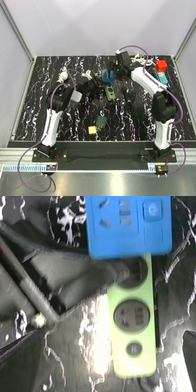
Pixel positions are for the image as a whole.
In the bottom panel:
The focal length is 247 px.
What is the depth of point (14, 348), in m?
0.113
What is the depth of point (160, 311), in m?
0.273
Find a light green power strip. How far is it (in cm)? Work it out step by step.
Pixel: (132, 321)
Edges: (110, 317), (154, 315)
Apparent size = √((154 - 110)² + (317 - 315)²) = 44 px
Real size ≈ 4.4 cm
Distance = focal length × real size / apparent size = 247 × 4.4 / 44 = 24.7 cm
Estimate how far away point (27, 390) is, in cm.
12.6
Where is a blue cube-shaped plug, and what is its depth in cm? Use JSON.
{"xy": [127, 210], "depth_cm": 17.1}
